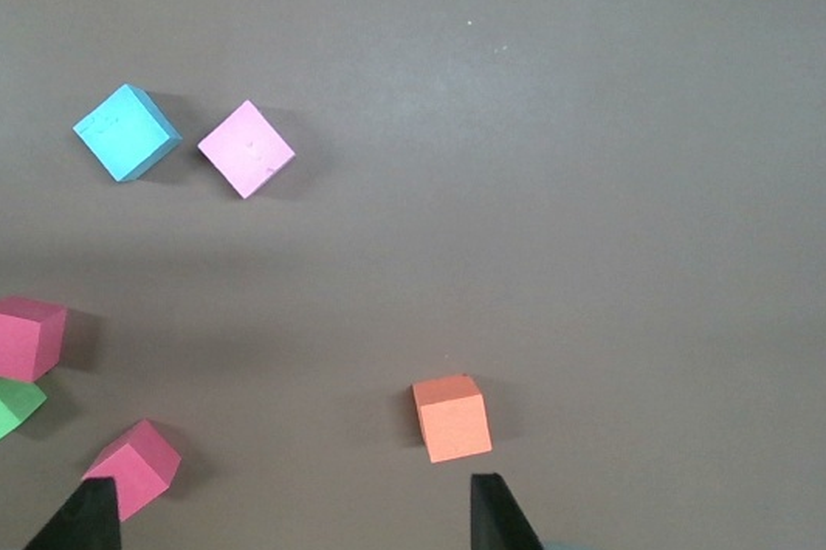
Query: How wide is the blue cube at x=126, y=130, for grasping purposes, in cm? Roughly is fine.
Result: 7 cm
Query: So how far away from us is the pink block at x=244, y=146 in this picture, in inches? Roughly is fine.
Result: 20 in
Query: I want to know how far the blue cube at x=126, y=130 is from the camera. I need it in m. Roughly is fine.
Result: 0.51 m
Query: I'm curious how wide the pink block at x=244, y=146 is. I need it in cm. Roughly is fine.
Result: 6 cm
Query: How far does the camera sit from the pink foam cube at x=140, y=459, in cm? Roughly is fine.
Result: 56 cm
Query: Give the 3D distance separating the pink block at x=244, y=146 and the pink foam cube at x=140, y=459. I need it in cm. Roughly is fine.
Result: 31 cm
